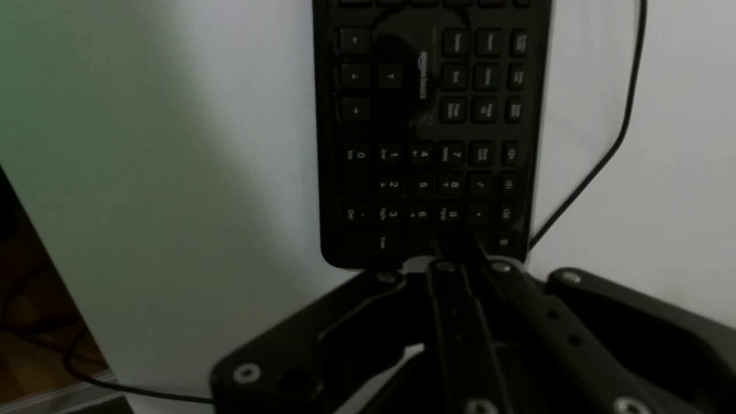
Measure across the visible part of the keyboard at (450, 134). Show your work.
True span ≈ 13.6 cm
Opposite edges: (317, 134), (539, 134)
Apparent span = 539 - 317 = 222 px
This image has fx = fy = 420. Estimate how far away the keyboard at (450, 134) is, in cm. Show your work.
Distance = focal length × true span / apparent span = 420 × 13.6 / 222 = 25.7 cm
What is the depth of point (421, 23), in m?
0.238
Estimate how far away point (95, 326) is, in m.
0.282
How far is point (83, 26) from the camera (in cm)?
23.5
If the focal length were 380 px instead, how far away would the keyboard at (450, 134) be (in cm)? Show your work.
Distance = focal length × true span / apparent span = 380 × 13.6 / 222 = 23.3 cm
